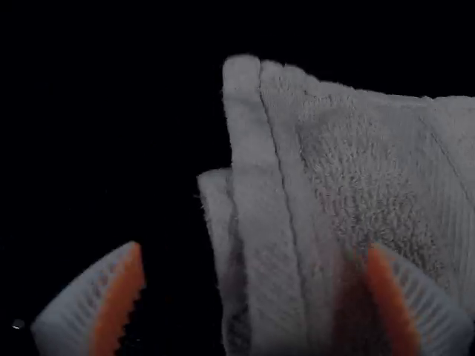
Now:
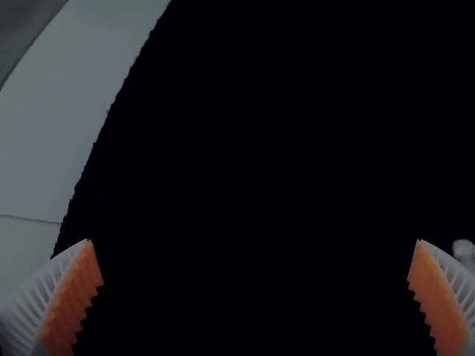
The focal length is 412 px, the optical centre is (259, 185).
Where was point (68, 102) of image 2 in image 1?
out of view
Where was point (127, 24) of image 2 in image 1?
out of view
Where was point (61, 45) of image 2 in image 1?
out of view
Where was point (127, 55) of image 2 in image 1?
out of view
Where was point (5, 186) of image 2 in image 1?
out of view
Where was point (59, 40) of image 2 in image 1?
out of view
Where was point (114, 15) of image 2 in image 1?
out of view
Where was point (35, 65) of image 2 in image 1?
out of view
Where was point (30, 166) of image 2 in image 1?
out of view
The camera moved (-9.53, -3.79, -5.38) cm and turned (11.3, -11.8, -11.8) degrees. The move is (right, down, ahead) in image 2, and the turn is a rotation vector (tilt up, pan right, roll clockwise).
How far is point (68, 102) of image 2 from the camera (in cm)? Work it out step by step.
Match in image 1: out of view, so can't triangulate
Depth ≈ 36.1 cm
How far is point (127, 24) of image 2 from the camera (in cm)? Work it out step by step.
Match in image 1: out of view, so can't triangulate
Depth ≈ 43.5 cm
